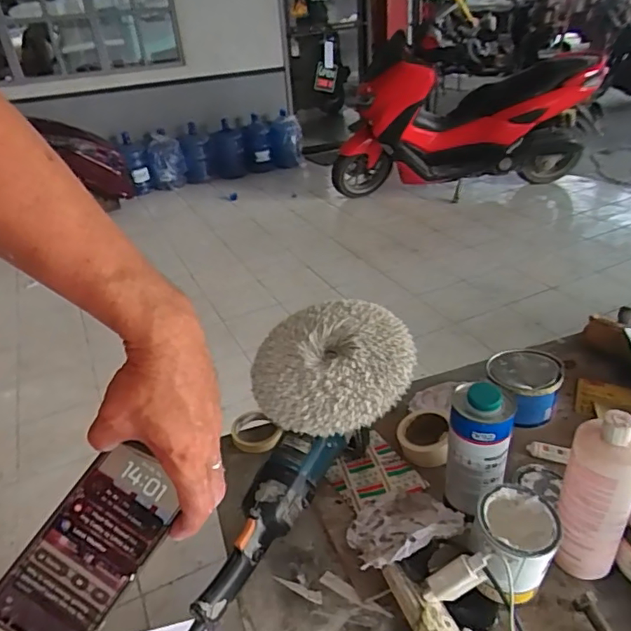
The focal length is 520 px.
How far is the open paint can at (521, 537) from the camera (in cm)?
68.1
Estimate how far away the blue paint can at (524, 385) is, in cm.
98.9
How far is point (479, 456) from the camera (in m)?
0.712
